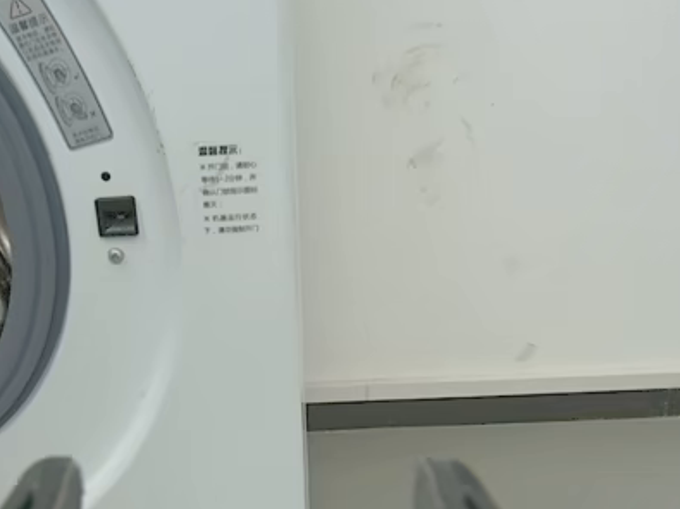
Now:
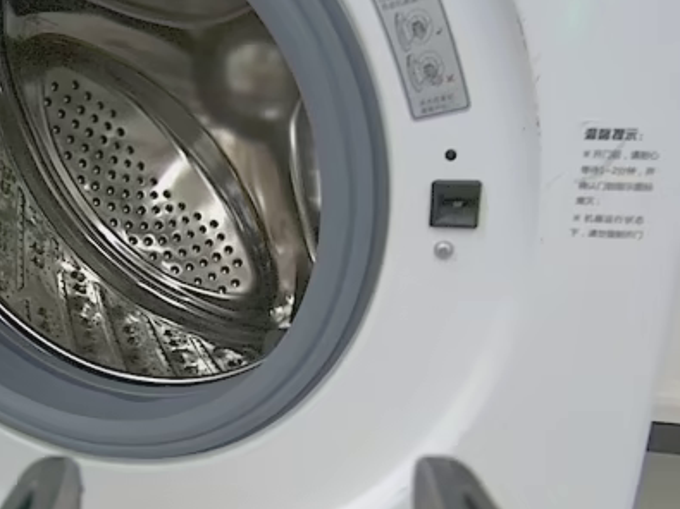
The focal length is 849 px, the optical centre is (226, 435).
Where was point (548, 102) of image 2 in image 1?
[166, 128]
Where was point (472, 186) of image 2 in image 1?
[128, 201]
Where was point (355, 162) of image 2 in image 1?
[29, 188]
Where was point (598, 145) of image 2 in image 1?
[210, 159]
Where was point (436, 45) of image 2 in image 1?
[76, 87]
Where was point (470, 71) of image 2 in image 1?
[108, 107]
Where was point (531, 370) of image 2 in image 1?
[200, 348]
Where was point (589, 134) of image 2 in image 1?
[202, 152]
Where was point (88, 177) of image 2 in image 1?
out of view
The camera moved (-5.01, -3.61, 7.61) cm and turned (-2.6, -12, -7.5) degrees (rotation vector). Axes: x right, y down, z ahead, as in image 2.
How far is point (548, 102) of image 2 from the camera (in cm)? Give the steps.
In image 1: (166, 128)
Lens distortion: small
Corrected for the turn = (166, 128) rotated by (2.6, 12, 7.5) degrees = (389, 86)
Disparity in x = 389 - 548 = -159 px
Pixels from centre = 389 - 226 = 163 px
Depth = (focal length * move right - pixels from centre * move ahead) / disparity = (849 * (-5.01) - 163 * 7.61) / (-159) = (-4253.49 - 1240.43) / (-159) = -5493.92 / (-159) = 34.6 cm
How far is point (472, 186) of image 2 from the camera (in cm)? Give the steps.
In image 1: (128, 201)
Lens distortion: small
Corrected for the turn = (128, 201) rotated by (2.6, 12, 7.5) degrees = (340, 159)
Disparity in x = 340 - 472 = -132 px
Pixels from centre = 340 - 226 = 114 px
Depth = (focal length * move right - pixels from centre * move ahead) / disparity = (849 * (-5.01) - 114 * 7.61) / (-132) = (-4253.49 - 867.54) / (-132) = -5121.03 / (-132) = 38.8 cm
